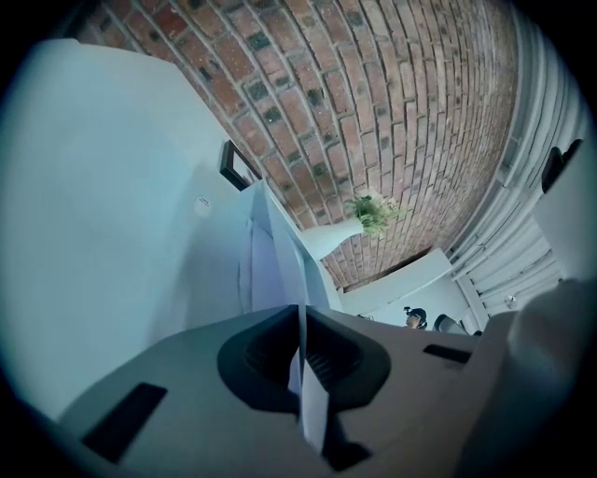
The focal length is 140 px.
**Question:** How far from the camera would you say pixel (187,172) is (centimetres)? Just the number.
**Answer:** 12.9

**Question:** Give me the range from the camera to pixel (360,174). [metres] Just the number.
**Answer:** 0.452

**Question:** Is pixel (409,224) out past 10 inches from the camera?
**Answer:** Yes.

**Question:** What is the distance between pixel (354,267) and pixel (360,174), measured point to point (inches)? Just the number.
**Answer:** 32.8

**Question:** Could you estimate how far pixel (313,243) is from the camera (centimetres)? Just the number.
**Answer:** 40.9

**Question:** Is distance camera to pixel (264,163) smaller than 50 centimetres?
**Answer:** Yes.

